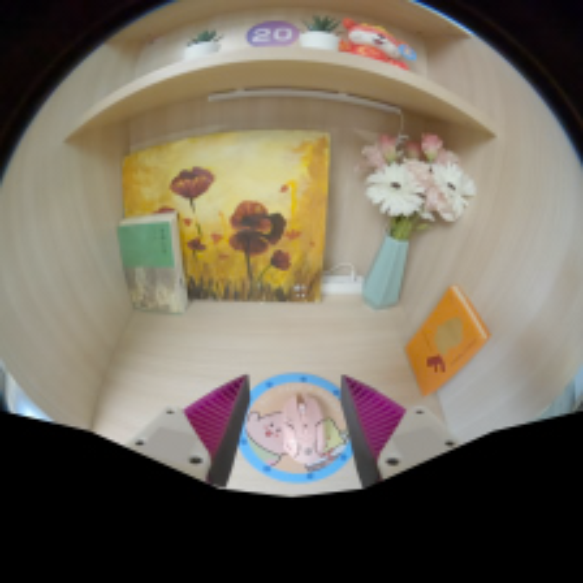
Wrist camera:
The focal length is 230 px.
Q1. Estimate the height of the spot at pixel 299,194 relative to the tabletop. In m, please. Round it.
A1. It's 0.26 meters up.

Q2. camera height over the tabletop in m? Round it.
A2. It's 0.40 meters up.

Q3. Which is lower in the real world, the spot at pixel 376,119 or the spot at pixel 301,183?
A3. It's the spot at pixel 301,183.

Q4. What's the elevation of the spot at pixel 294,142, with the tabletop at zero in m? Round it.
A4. Its height is 0.37 meters.

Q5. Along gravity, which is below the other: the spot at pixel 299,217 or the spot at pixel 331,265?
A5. The spot at pixel 331,265 is lower.

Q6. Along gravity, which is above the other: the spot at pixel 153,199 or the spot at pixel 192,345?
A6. The spot at pixel 153,199 is higher.

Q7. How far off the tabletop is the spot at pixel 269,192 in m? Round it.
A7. It's 0.27 meters up.

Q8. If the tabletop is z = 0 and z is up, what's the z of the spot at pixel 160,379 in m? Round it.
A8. Its height is 0.00 meters.

